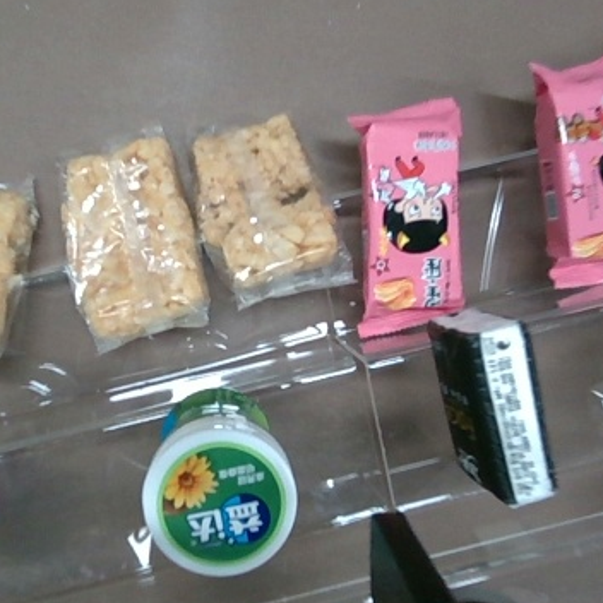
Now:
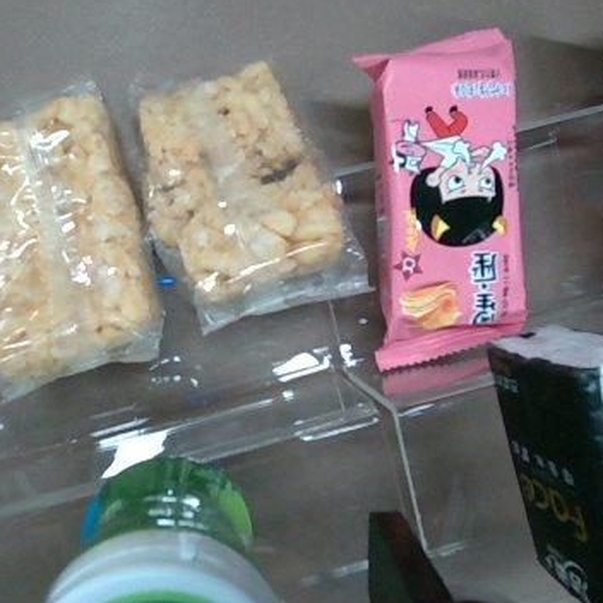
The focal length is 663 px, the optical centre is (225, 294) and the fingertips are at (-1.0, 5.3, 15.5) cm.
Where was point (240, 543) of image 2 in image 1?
[265, 428]
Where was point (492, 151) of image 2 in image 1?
[441, 188]
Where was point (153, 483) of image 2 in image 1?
[211, 399]
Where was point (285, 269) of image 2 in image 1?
[296, 266]
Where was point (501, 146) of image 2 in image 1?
[447, 185]
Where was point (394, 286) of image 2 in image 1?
[371, 280]
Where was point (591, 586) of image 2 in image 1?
[479, 469]
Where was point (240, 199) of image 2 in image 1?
[266, 216]
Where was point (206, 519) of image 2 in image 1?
[244, 415]
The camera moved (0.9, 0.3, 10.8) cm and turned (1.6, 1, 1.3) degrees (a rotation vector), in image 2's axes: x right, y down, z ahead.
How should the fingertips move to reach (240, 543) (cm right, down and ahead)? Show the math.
Same point in image 1: (265, 428)
Lens distortion: small
Corrected for the turn = (265, 428) rotated by (-1.6, -1, -1.3) degrees = (257, 446)
Shift in y = 446 - 543 = -97 px
Pixels from centre = 446 - 294 = 152 px
Depth = (focal length * move down - pixels from centre * move ahead) / shift = (663 * 0.3 - 152 * 10.8) / (-97) = (198.9 - 1641.6) / (-97) = -1442.7 / (-97) = 14.9 cm
Right of the camera = (x - centre x) * depth / focal length = (240 - 225) * 14.9 / 663 = 0.3 cm
Down from the camera = (y - centre y) * depth / focal length = (543 - 294) * 14.9 / 663 = 5.6 cm
Offset = (right, down, depth) - fingertips = (0.3, 5.6, 14.9) - (-1.0, 5.3, 15.5) = (1.3, 0.3, -0.6) cm
Between the fingers? yes
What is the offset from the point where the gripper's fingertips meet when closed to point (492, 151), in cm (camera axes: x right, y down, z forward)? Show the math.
Same point in image 1: (441, 188)
Lens distortion: small
Corrected for the turn = (441, 188) rotated by (-1.6, -1, -1.3) degrees = (425, 203)
Shift in x = 425 - 492 = -67 px
Pixels from centre = 425 - 225 = 200 px
Depth = (focal length * move right - pixels from centre * move ahead) / shift = (663 * 0.9 - 200 * 10.8) / (-67) = (596.7 - 2160) / (-67) = -1563.3 / (-67) = 23.3 cm
Right of the camera = (x - centre x) * depth / focal length = (492 - 225) * 23.3 / 663 = 9.4 cm
Down from the camera = (y - centre y) * depth / focal length = (151 - 294) * 23.3 / 663 = -5.0 cm
Offset = (right, down, depth) - fingertips = (9.4, -5.0, 23.3) - (-1.0, 5.3, 15.5) = (10.4, -10.3, 7.8) cm
Between the fingers? no
